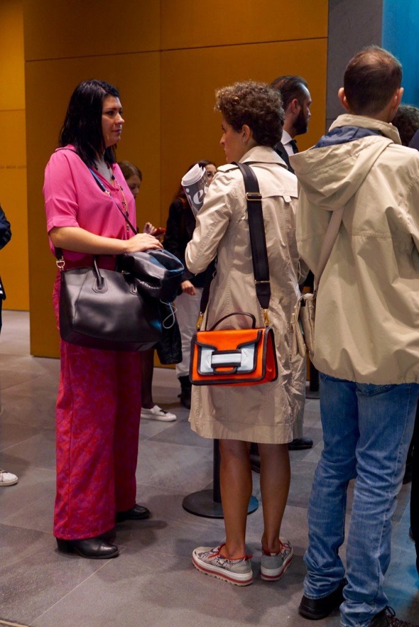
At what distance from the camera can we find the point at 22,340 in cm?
770

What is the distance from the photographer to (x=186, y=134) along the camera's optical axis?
6074mm

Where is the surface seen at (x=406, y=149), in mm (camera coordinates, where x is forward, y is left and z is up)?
(2041, -556, 463)

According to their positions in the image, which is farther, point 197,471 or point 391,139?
point 197,471

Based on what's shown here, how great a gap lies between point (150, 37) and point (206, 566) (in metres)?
4.76

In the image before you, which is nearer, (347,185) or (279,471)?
(347,185)

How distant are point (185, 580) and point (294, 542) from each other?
0.55 meters

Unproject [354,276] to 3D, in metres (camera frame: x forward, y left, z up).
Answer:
(2.11, -0.42, 0.11)

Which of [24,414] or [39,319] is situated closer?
[24,414]

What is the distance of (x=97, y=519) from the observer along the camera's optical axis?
2832mm

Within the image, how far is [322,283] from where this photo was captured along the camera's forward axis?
2170 mm

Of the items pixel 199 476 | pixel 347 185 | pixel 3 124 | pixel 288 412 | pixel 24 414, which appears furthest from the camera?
pixel 3 124

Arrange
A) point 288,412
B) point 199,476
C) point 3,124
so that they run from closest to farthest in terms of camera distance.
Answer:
point 288,412
point 199,476
point 3,124

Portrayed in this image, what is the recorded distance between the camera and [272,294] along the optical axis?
2.52 m

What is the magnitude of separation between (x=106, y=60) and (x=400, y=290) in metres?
4.94

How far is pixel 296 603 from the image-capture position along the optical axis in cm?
248

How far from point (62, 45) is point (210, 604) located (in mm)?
5357

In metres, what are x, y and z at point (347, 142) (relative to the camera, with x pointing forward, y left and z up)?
(2.07, -0.39, 0.49)

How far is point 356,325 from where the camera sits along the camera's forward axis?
2.09 metres

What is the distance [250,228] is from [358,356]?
0.63 meters

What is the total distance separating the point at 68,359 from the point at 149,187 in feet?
12.1

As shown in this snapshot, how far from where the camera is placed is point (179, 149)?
20.0 ft

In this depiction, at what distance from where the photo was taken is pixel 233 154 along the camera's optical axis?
8.54ft
